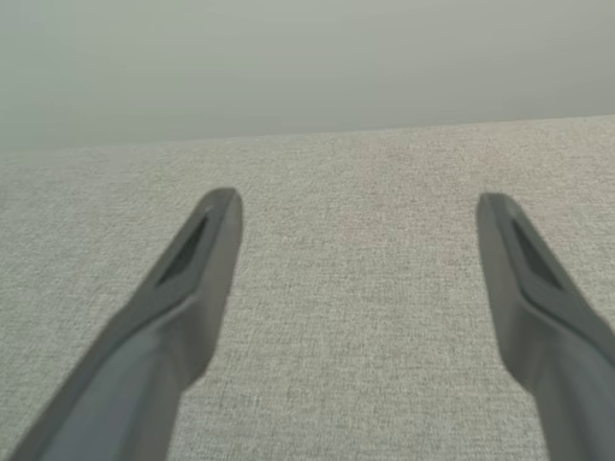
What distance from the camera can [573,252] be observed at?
286 millimetres

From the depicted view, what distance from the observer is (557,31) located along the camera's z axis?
57.6 centimetres

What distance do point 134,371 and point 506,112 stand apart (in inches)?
25.05

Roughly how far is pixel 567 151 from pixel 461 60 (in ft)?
0.917

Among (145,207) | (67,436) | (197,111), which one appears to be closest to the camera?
(67,436)

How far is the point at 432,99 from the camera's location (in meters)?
0.652

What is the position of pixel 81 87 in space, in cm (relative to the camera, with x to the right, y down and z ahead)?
(-28.4, -18.0, 73.8)

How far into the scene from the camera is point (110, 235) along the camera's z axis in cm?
36.0

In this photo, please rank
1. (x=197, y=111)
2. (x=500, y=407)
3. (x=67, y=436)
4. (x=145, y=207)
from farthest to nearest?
(x=197, y=111) → (x=145, y=207) → (x=500, y=407) → (x=67, y=436)

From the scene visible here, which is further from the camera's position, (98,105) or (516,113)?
(98,105)

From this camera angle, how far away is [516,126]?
412mm

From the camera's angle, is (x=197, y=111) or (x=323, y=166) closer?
(x=323, y=166)

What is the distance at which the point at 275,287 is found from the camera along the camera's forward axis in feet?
0.981

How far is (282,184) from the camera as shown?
379 millimetres

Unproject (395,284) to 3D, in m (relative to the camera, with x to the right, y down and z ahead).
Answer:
(0.042, 0.025, 0.287)

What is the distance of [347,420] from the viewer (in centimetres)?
23.5

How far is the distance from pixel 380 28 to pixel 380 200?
13.11 inches

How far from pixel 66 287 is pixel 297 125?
42.9cm

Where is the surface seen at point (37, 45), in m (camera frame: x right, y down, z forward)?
(-0.330, -0.226, 0.712)

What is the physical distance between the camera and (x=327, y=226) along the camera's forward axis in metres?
0.333

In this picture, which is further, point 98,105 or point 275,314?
point 98,105

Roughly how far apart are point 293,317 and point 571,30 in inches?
18.50

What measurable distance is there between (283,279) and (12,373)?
13.0 cm
